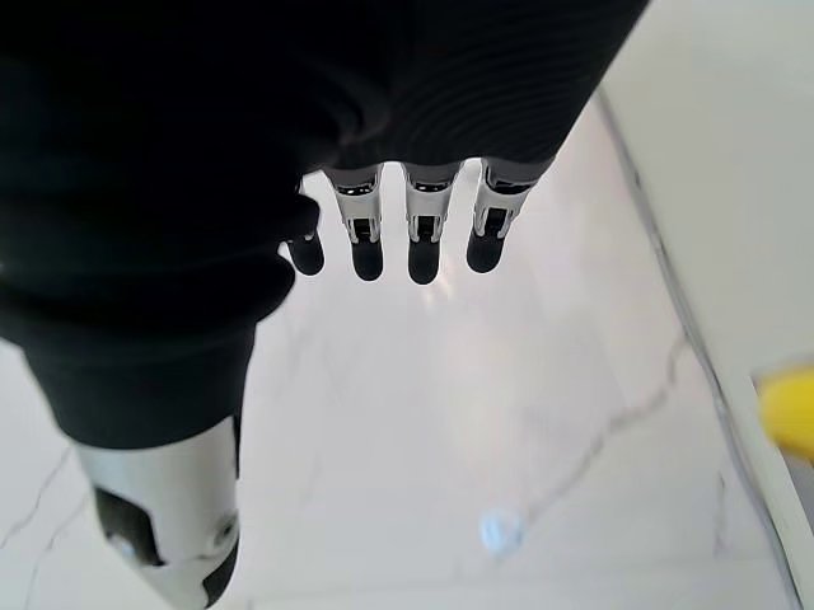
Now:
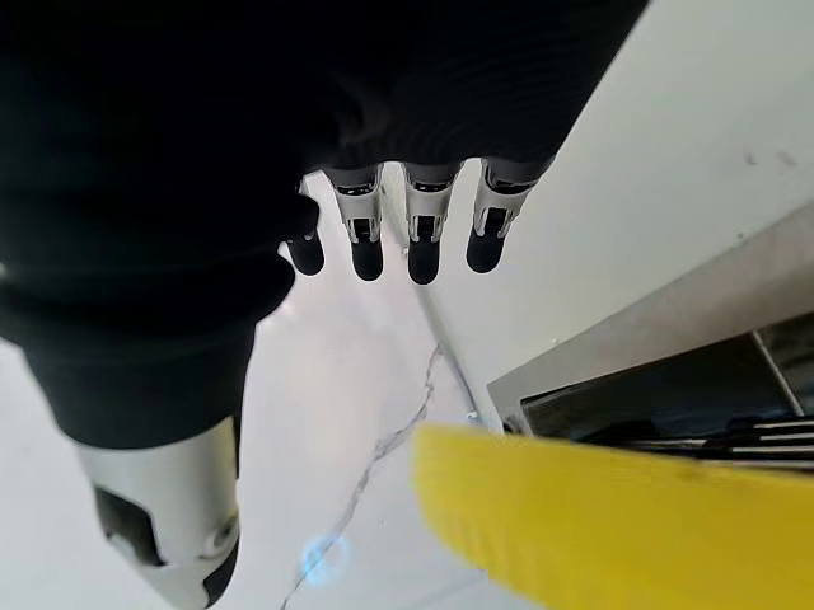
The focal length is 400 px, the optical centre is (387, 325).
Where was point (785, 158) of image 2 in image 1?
out of view
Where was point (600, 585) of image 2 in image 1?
out of view
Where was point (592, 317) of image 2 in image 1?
out of view
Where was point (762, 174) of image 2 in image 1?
out of view
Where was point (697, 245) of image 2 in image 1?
out of view
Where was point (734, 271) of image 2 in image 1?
out of view
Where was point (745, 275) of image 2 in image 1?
out of view
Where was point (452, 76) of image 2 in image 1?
on the gripper
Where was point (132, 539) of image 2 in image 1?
on the gripper
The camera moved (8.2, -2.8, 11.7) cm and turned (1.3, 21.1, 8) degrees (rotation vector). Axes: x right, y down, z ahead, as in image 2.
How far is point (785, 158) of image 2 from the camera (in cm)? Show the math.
Same point in image 1: out of view, so can't triangulate
Depth by eye ≈ 9.8 cm
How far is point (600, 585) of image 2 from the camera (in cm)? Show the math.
Same point in image 1: out of view, so can't triangulate
Depth by eye ≈ 7.3 cm
